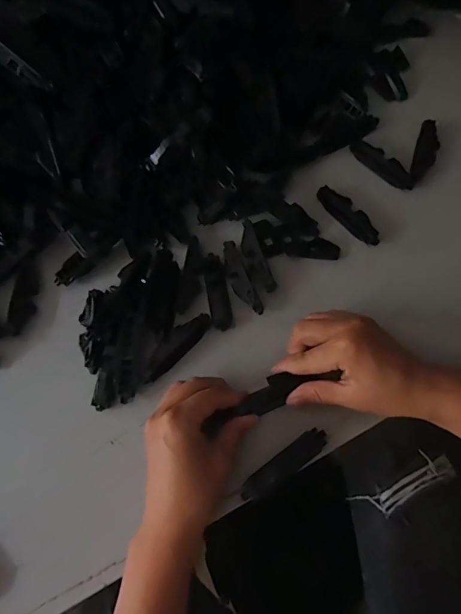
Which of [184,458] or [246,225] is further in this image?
[246,225]

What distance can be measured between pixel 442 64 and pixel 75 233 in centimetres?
47.4

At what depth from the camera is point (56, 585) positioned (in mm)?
337

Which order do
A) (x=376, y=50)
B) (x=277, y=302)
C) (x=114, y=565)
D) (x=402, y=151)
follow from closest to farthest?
1. (x=114, y=565)
2. (x=277, y=302)
3. (x=402, y=151)
4. (x=376, y=50)

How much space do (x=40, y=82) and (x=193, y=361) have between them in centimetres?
30.5

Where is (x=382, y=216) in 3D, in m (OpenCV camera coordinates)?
(0.151, -0.090, 0.437)

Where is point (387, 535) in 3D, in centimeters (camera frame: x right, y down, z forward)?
(15.7, 22.9, 43.9)

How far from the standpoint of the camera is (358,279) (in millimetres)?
420

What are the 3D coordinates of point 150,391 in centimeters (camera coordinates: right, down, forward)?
(-7.1, 7.5, 39.0)

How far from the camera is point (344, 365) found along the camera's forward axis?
329 millimetres

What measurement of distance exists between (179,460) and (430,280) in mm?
280

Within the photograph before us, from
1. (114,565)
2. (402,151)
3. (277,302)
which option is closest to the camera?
(114,565)

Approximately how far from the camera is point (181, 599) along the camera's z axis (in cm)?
29.8

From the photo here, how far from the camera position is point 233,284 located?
417 millimetres

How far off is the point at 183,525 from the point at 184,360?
0.139 meters

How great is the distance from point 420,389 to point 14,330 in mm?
362

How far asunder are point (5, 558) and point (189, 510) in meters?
0.166

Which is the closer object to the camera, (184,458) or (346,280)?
(184,458)

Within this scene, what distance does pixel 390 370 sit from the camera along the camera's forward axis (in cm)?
32.1

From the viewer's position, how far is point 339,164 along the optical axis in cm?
46.8

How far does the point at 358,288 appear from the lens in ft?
1.370

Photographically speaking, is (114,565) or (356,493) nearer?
(114,565)

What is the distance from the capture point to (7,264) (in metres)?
0.435
